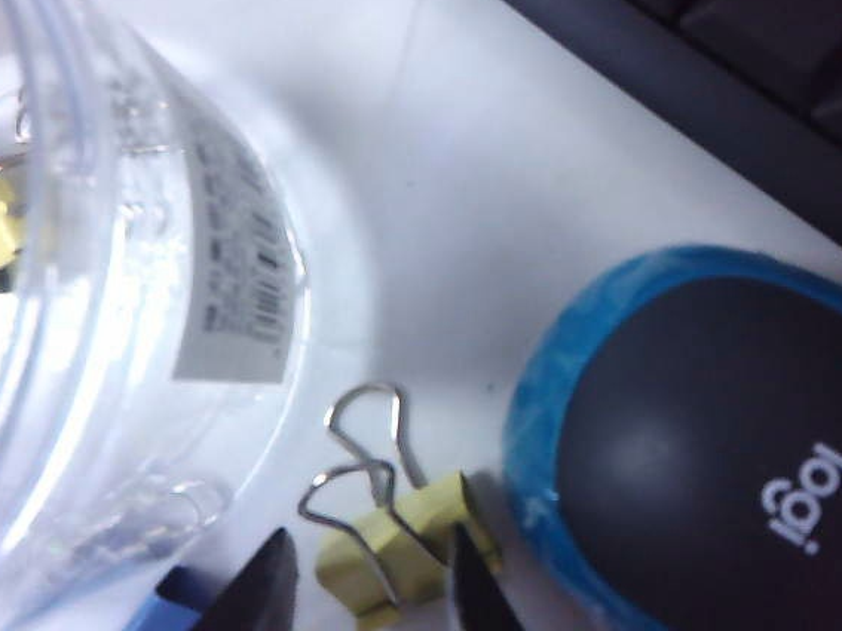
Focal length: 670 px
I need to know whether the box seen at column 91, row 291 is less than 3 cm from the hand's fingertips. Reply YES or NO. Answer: NO
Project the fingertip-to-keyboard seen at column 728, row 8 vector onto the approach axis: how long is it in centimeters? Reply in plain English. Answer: 4.7 cm forward.
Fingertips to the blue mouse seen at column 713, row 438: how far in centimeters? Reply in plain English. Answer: I'd put it at 4.8 cm.
